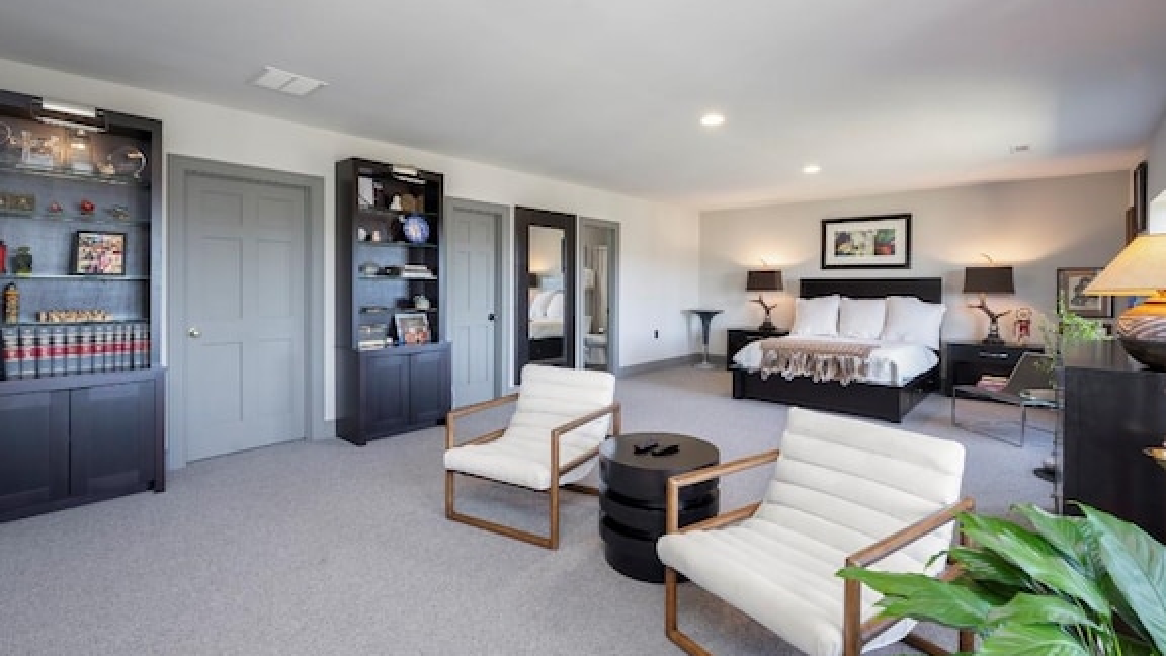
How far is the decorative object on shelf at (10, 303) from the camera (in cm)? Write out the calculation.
Edge pixels: (11, 282), (11, 324)
Actual size ≈ 24.5 cm
Apparent size = 324 - 282 = 42 px
Focal length ≈ 580 px
Distance from the camera = focal length × actual size / apparent size = 580 × 24.5 / 42 = 338.3 cm
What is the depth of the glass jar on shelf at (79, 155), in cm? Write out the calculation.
Edge pixels: (77, 129), (83, 174)
Actual size ≈ 27.9 cm
Apparent size = √((83 - 77)² + (174 - 129)²) = 45 px
Distance from the camera = focal length × actual size / apparent size = 580 × 27.9 / 45 = 359.6 cm
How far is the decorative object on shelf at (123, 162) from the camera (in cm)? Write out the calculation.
Edge pixels: (98, 165), (147, 165)
Actual size ≈ 31.8 cm
Apparent size = 147 - 98 = 49 px
Distance from the camera = focal length × actual size / apparent size = 580 × 31.8 / 49 = 376.4 cm
